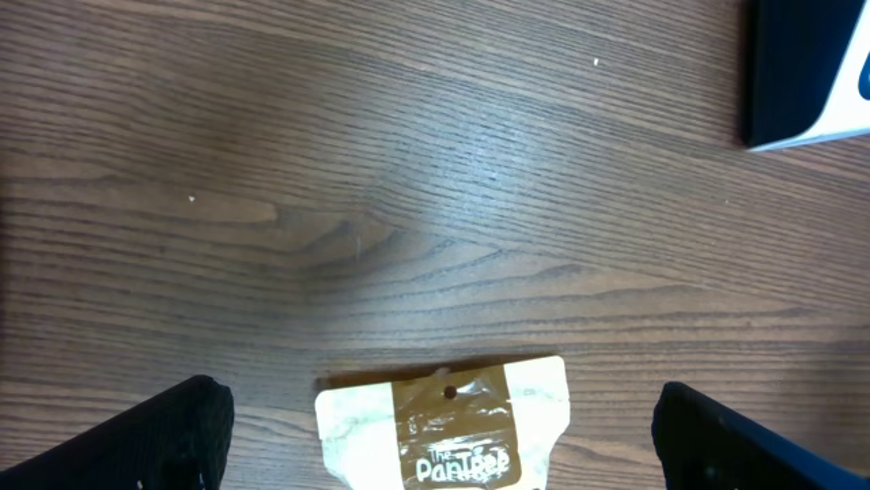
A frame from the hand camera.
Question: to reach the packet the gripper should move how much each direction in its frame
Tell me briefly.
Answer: The fingertips need to go 0.011 meters to the right, 0.144 meters down and 0.119 meters forward.

